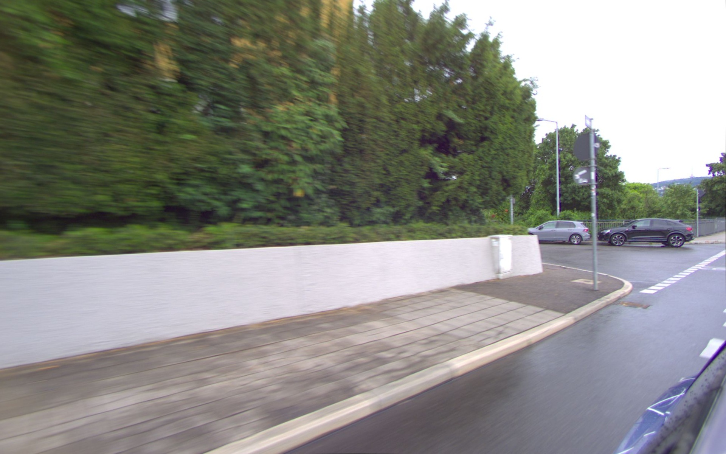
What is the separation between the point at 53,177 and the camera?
407 cm

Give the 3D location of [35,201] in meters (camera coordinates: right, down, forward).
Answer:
(-3.43, -0.22, 4.00)

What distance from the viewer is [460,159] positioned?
8450 mm

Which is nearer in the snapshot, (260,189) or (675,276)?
(260,189)

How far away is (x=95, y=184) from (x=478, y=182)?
803 cm

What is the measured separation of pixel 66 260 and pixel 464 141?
292 inches

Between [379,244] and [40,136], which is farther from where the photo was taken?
[379,244]

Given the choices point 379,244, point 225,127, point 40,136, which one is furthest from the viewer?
point 379,244

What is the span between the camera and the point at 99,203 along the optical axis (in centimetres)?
439

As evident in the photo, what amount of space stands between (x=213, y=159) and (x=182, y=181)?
52cm

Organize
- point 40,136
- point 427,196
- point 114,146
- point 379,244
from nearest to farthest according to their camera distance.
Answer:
point 40,136
point 114,146
point 379,244
point 427,196

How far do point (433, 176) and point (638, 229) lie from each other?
739 inches

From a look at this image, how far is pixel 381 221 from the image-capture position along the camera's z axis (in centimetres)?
808

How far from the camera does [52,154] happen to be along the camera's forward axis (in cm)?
398

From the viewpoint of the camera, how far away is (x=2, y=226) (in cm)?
418

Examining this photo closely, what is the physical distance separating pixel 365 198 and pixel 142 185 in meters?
3.79

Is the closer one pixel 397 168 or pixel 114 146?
pixel 114 146

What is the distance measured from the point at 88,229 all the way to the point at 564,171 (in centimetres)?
3022

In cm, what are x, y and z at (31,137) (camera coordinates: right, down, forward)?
(-337, -85, 388)

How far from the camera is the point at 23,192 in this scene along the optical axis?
394 cm

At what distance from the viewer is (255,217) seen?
628 cm

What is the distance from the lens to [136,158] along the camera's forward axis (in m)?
4.46

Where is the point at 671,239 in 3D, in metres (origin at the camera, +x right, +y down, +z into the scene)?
(17.34, 0.91, 20.78)
